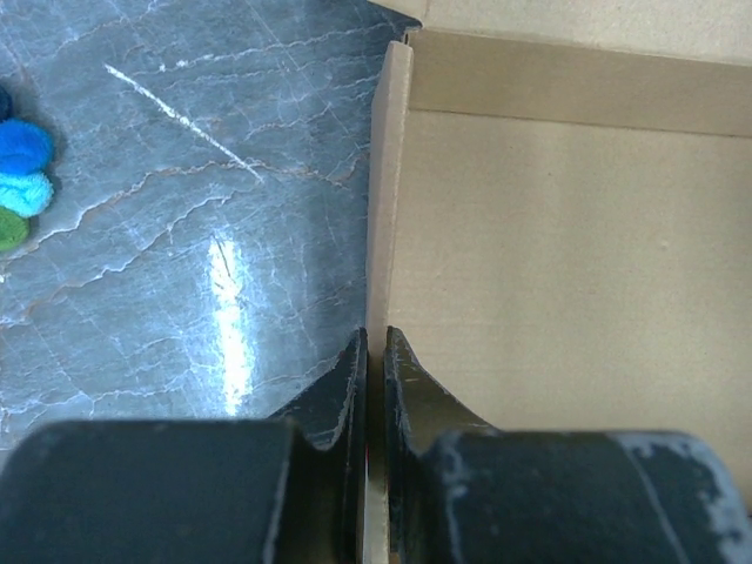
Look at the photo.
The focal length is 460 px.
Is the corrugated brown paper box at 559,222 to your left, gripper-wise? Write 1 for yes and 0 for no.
0
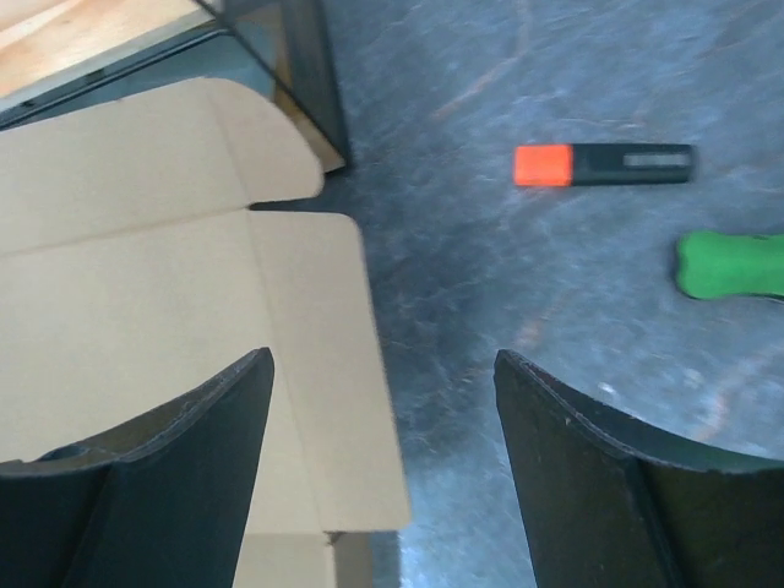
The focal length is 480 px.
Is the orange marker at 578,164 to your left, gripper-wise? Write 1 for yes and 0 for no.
0
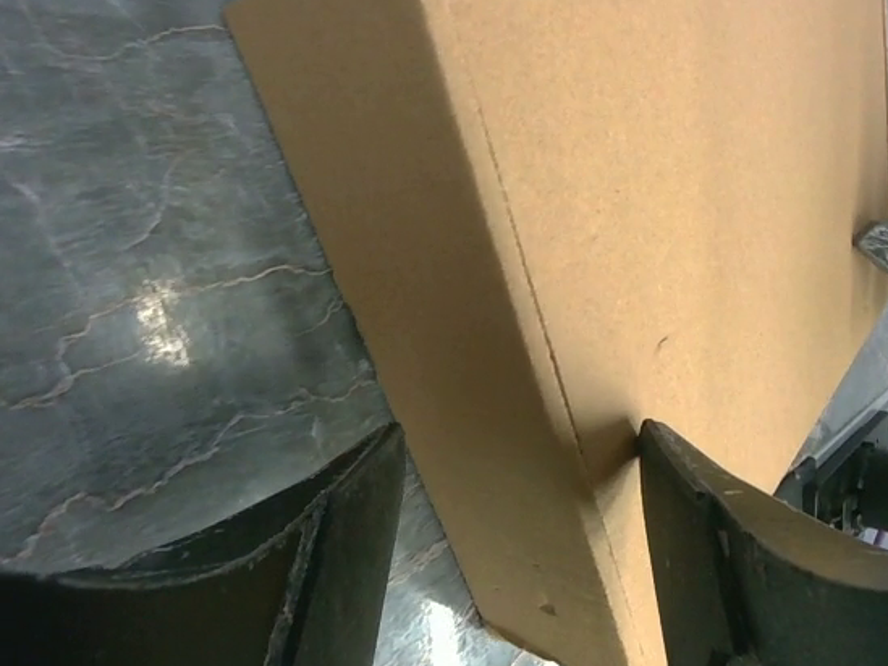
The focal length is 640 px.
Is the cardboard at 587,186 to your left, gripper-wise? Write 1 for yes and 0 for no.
0
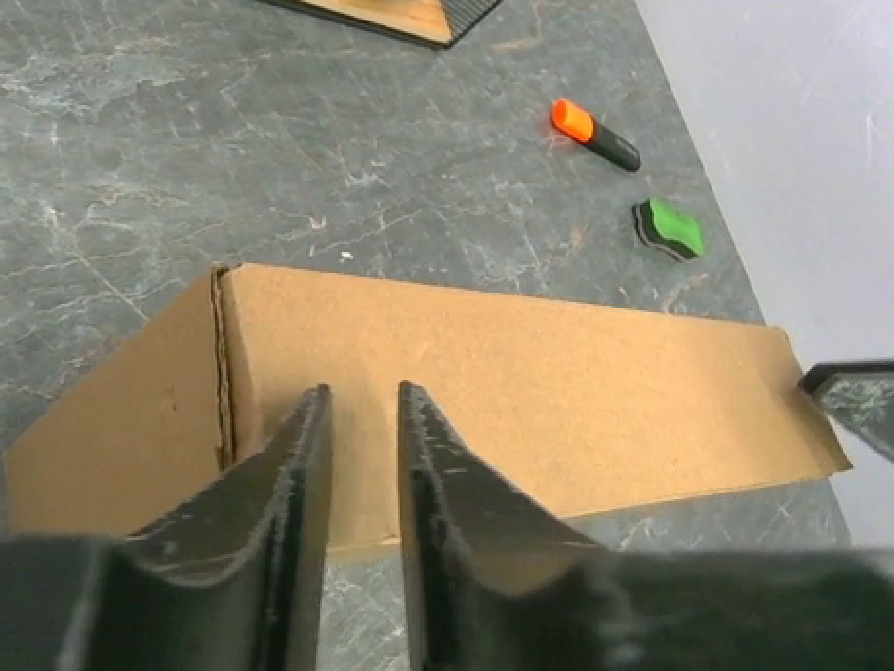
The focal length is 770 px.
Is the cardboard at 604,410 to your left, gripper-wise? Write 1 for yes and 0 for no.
0
